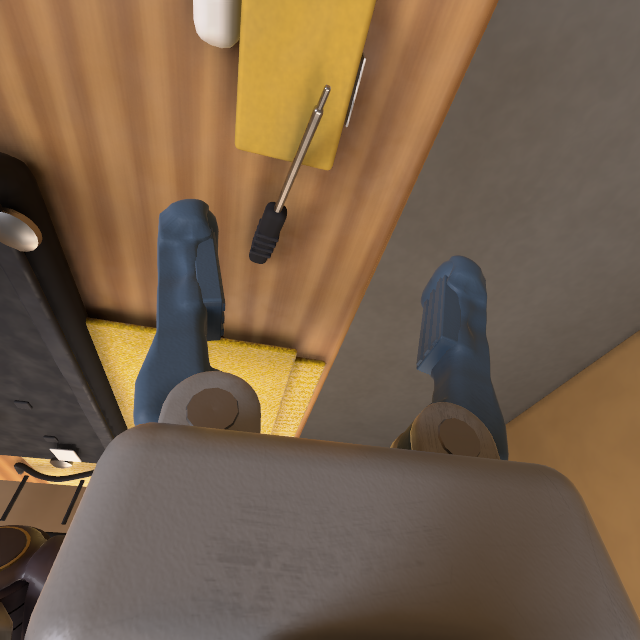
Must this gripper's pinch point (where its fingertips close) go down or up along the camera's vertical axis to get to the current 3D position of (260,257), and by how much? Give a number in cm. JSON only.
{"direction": "up", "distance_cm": 5.6}

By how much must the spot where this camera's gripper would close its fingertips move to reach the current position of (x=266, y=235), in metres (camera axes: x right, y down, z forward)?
(-0.064, -0.073, 0.278)

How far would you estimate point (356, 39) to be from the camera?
0.253m

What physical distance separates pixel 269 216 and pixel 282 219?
1.4 cm

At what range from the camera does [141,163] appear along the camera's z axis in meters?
0.382

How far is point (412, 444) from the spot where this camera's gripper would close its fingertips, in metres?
0.070

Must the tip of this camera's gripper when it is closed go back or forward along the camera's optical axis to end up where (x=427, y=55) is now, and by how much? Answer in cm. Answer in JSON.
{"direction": "forward", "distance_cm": 18.7}

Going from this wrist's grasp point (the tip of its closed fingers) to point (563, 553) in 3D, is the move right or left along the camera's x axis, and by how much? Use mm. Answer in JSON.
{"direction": "right", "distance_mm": 30}

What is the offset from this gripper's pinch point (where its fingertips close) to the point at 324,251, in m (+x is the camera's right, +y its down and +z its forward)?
(0.003, -0.068, 0.346)

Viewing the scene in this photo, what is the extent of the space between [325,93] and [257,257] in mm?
228

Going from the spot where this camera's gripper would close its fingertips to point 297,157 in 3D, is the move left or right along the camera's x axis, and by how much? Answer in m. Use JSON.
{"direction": "left", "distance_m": 0.022}

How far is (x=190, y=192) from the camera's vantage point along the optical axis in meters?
0.407

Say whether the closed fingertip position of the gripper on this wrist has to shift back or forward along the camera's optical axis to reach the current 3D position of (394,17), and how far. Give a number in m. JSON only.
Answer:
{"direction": "forward", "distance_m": 0.169}

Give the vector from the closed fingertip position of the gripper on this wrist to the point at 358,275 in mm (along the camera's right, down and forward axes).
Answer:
(51, -40, 376)

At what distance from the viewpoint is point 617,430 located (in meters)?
1.687

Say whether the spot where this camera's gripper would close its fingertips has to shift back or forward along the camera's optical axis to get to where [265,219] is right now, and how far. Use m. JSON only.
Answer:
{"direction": "forward", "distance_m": 0.255}

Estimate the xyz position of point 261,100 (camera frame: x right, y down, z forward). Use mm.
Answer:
(-47, -176, 283)

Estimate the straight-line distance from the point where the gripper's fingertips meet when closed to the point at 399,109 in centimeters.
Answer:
29.4

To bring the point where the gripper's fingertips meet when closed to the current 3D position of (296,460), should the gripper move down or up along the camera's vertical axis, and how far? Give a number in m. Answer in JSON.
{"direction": "down", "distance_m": 0.041}
